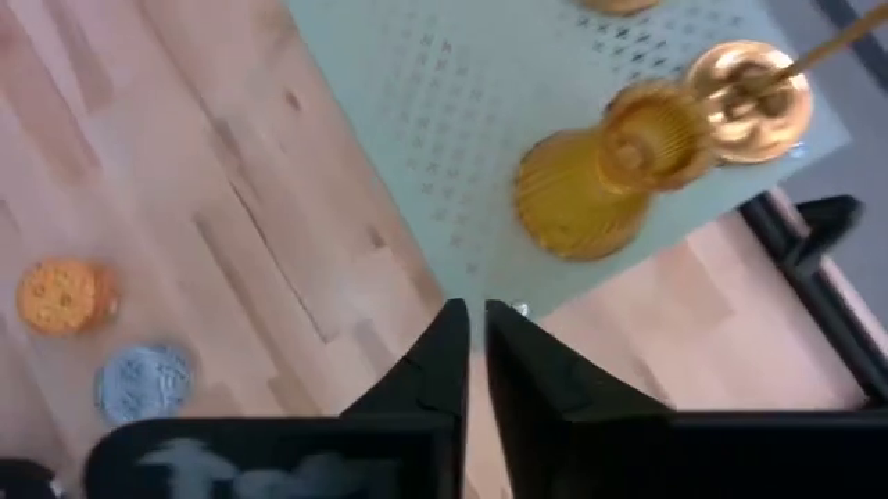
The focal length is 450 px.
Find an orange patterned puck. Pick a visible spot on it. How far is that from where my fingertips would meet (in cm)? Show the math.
Where the fingertips would meet: at (486, 325), depth: about 10.9 cm
Orange patterned puck: at (65, 297), depth: about 34.4 cm
Forward = object depth - fingertip depth = 34.4 - 10.9 = 23.5 cm
Right of the fingertips: about -30.1 cm
Down from the fingertips: about 1.9 cm
Distance = sqrt(forward^2 + right^2 + down^2) = sqrt(23.5^2 + (-30.1)^2 + 1.9^2) = 38.2 cm
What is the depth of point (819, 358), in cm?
37.8
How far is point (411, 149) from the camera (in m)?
0.240
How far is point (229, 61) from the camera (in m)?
0.406
